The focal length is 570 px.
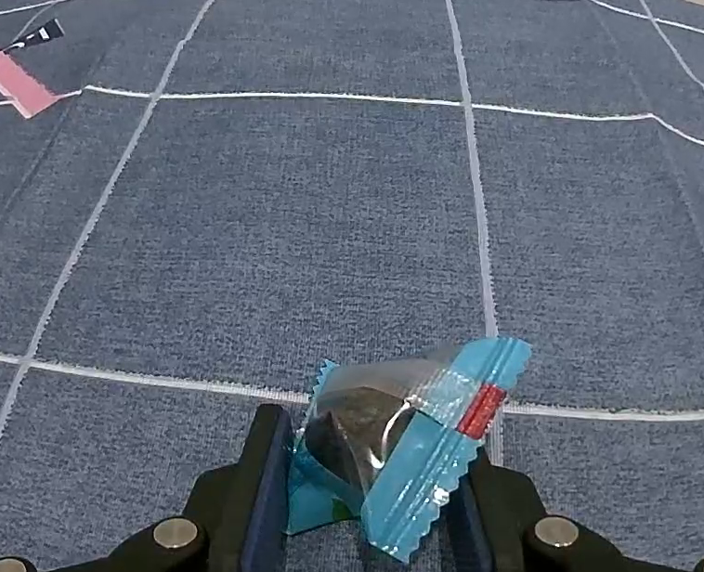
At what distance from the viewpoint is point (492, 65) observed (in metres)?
0.23

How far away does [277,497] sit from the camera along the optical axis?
9.2cm

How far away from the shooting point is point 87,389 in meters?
0.14

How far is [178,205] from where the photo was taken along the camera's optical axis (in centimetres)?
17.8

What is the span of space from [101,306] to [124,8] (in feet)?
0.70

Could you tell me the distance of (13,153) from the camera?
198mm

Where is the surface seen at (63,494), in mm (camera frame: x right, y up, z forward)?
(-69, -50, 118)

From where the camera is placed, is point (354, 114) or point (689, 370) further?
point (354, 114)

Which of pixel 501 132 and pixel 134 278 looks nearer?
pixel 134 278

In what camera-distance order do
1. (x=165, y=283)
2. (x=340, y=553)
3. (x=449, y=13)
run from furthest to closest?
(x=449, y=13) > (x=165, y=283) > (x=340, y=553)

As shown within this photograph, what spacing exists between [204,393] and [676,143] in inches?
7.84

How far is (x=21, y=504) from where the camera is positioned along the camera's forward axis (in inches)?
4.54

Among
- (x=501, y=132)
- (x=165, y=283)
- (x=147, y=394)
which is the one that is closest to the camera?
(x=147, y=394)

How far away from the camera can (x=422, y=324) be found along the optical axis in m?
0.15

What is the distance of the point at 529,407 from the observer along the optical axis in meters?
0.13

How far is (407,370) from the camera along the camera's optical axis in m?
0.10

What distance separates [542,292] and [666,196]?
72 mm

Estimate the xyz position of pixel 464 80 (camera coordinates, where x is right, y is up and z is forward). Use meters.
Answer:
(0.046, 0.085, 0.223)

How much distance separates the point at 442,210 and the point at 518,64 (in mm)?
104

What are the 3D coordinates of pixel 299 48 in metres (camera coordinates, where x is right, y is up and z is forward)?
(-0.023, 0.105, 0.238)

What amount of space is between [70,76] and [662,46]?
0.30 metres

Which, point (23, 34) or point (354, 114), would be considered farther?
point (23, 34)

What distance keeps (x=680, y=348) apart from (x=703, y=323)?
0.047 feet
